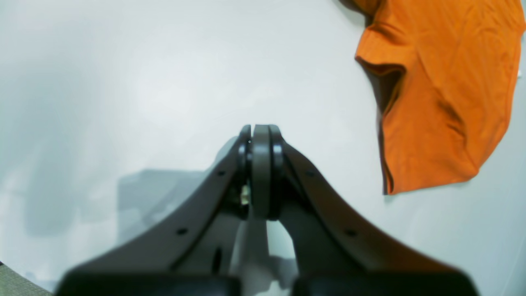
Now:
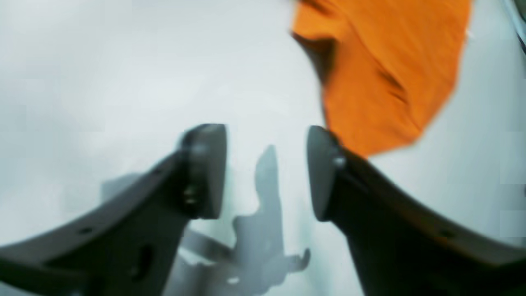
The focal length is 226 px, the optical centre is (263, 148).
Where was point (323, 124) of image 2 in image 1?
[378, 149]
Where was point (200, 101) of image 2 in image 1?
[268, 115]
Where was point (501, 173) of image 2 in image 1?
out of view
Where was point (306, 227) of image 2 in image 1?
hidden
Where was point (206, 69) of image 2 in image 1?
[278, 86]
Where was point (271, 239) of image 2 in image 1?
hidden
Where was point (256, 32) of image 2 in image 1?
[326, 55]
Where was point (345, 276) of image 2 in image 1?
out of view
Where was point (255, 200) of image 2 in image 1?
hidden
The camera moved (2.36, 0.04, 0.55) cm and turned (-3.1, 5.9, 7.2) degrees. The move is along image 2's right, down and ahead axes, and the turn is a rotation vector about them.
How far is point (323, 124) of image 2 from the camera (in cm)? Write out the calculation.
Same point in image 1: (378, 149)
Lens distortion: small
Corrected for the turn = (378, 149) rotated by (3.1, -5.9, -7.2) degrees = (349, 125)
Parallax in x = 349 - 323 = 26 px
Pixels from centre = 349 - 263 = 86 px
Depth = (focal length * move right - pixels from centre * move ahead) / parallax = (226 * 2.36 - 86 * 0.55) / 26 = (533.36 - 47.3) / 26 = 486.06 / 26 = 18.7 cm
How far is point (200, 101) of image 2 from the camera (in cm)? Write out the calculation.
Same point in image 1: (268, 115)
Lens distortion: small
Corrected for the turn = (268, 115) rotated by (3.1, -5.9, -7.2) degrees = (240, 103)
Parallax in x = 240 - 200 = 40 px
Pixels from centre = 240 - 263 = -23 px
Depth = (focal length * move right - pixels from centre * move ahead) / parallax = (226 * 2.36 - (-23) * 0.55) / 40 = (533.36 - (-12.65)) / 40 = 546.01 / 40 = 13.7 cm
